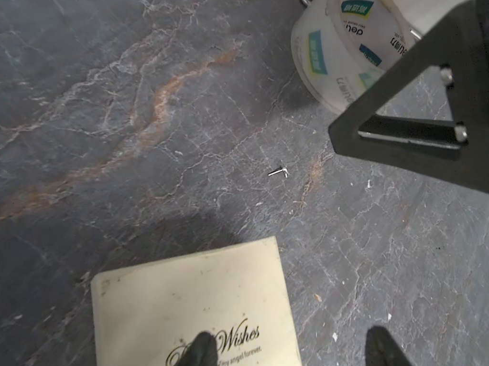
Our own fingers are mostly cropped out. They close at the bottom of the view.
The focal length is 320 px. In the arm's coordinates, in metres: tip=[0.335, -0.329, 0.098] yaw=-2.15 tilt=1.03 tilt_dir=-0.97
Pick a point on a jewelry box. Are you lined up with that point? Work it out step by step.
Jewelry box: at (194, 303)
Going straight down, the gripper lands at: (226, 344)
Offset right in the picture ~ -0.016 m
Offset up in the picture ~ 0.015 m
Picture right, in the arm's axes = (cos(yaw), sin(yaw)) = (cos(-2.15), sin(-2.15)) = (-0.547, -0.837)
Picture up, in the arm's axes = (-sin(yaw), cos(yaw)) = (0.837, -0.547)
Move = offset right * picture right + offset up * picture up = -0.016 * (-0.547, -0.837) + 0.015 * (0.837, -0.547) = (0.021, 0.005) m
Target = tip + move = (0.335, -0.329) + (0.021, 0.005) = (0.356, -0.324) m
Distance to move = sqrt(0.021**2 + 0.005**2) = 0.022 m
Lined up (within 0.02 m)? 0.022 >= 0.02, so no
